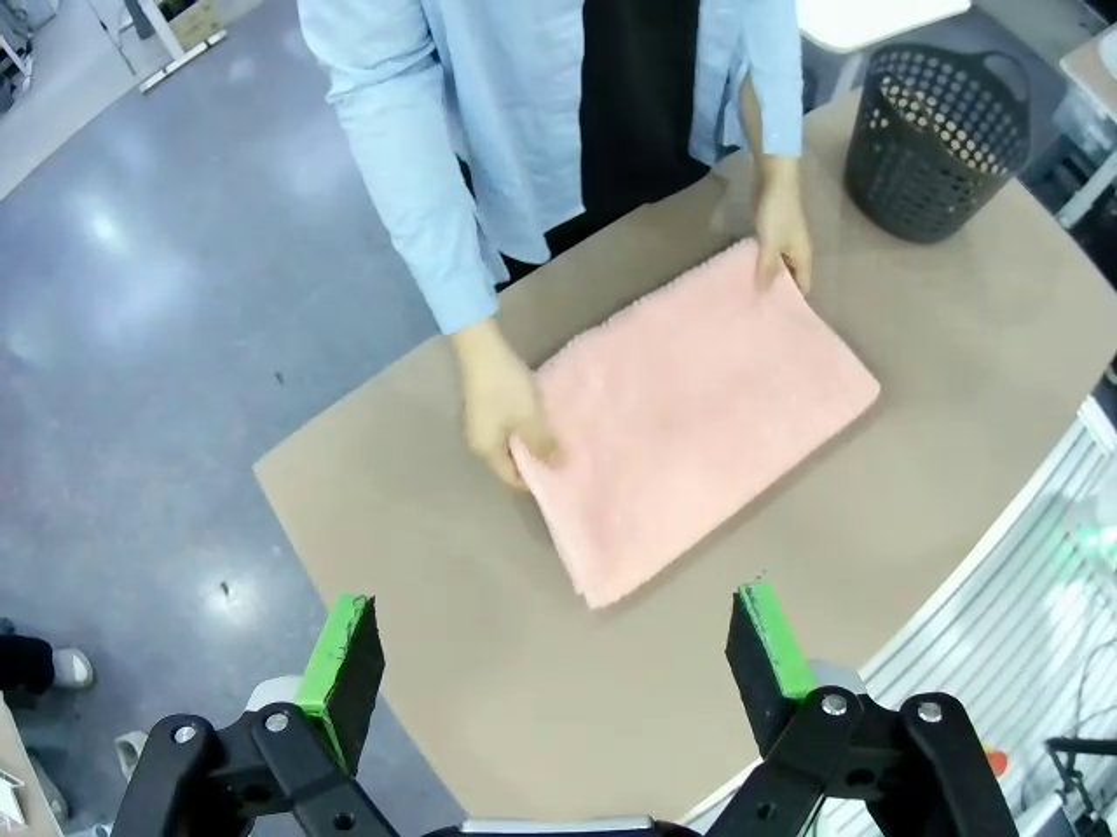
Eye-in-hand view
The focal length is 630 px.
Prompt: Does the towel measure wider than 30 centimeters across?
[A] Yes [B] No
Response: [B] No

